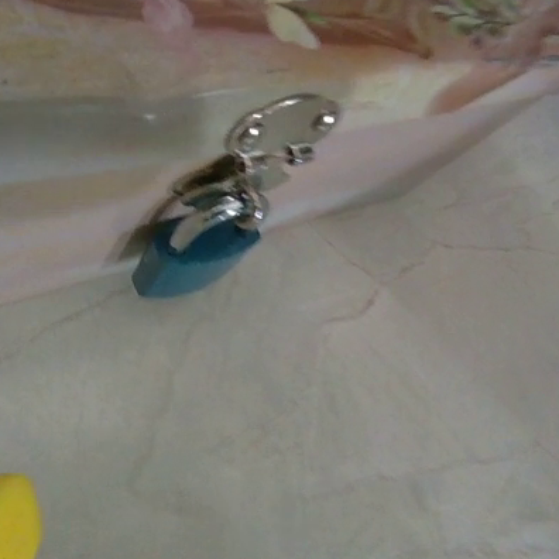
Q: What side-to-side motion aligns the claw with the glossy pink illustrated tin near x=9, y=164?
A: 38 mm to the left.
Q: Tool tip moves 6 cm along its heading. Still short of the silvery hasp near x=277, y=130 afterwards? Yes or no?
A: No.
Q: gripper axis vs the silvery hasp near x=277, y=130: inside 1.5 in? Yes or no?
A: No.
